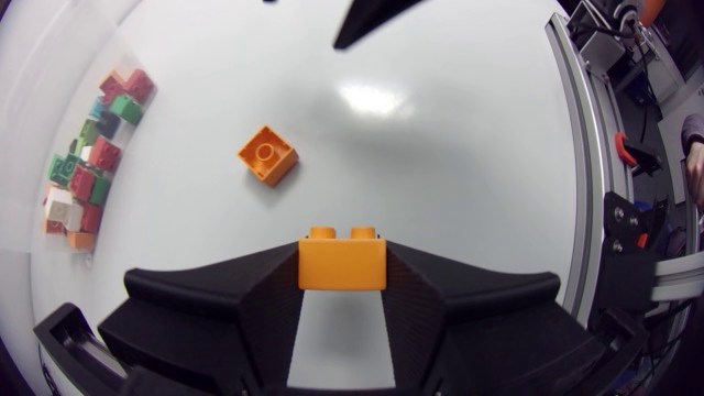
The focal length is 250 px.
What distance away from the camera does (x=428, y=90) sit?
7.95 inches

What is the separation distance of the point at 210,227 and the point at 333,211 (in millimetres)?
101

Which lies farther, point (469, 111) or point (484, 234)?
point (469, 111)

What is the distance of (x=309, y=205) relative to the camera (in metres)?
0.180

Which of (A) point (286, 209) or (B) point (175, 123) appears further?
(B) point (175, 123)

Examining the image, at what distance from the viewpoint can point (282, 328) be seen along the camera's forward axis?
0.203 feet

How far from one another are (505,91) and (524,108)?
0.025 meters

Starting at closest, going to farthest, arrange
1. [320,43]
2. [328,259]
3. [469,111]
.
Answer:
1. [328,259]
2. [469,111]
3. [320,43]

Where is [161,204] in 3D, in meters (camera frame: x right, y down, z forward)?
(-0.169, 0.023, 0.188)

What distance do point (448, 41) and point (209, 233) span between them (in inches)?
11.61

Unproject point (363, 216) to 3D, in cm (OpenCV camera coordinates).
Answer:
(1.5, 2.6, 17.5)

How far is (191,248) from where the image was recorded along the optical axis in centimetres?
17.5

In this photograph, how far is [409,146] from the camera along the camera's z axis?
7.38 inches

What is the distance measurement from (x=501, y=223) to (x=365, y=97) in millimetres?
153

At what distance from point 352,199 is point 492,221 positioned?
0.364 ft

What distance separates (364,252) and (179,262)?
0.577 feet

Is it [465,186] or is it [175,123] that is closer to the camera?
[465,186]

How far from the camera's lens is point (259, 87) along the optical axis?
21.5cm

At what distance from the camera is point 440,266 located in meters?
0.061

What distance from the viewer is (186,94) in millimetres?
224

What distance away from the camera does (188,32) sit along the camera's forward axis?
26.2 centimetres

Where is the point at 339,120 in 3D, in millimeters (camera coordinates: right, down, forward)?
(-2, -48, 198)

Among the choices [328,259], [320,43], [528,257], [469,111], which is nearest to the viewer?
[328,259]
